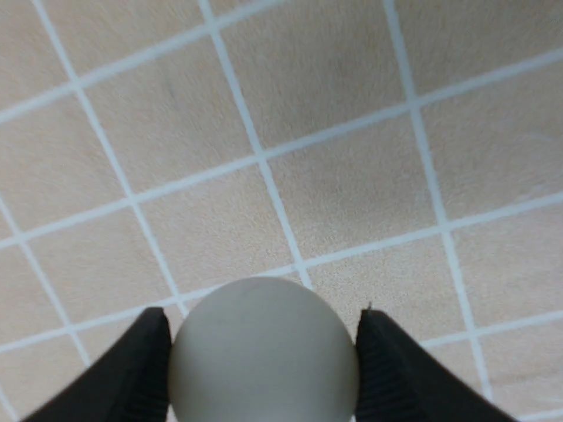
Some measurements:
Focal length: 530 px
Q1. Checking: how far is the spot at pixel [244, 163] from my camera right now?
A1. 17.2 cm

Q2. How much distance separates the camera from the spot at pixel [43, 384]?
A2. 22.0 cm

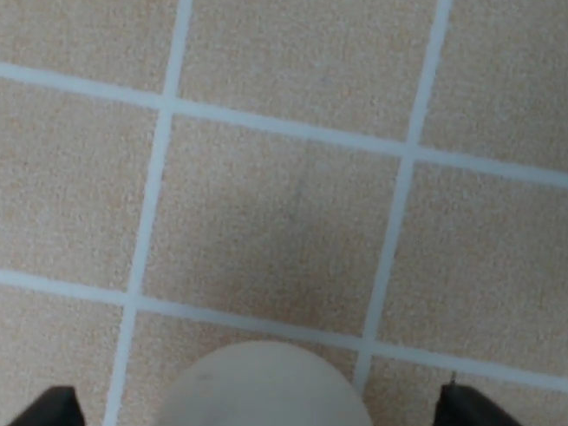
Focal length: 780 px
Q3. Checking: how far is the spot at pixel [35, 45] from my camera right now?
A3. 14.7 cm

Q4. How much distance separates the camera from the spot at pixel [398, 377]?
A4. 15.5 cm

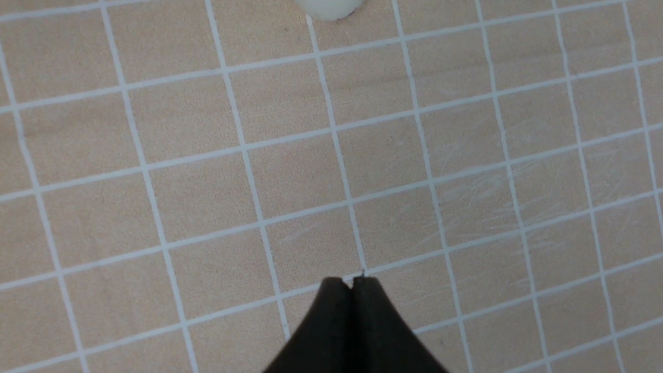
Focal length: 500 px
Q5. Checking: how far is the spot at pixel [447, 267] from my camera right now?
A5. 27.7 cm

Q6. How much distance separates the camera from the spot at pixel [209, 88]?
A6. 24.7 cm

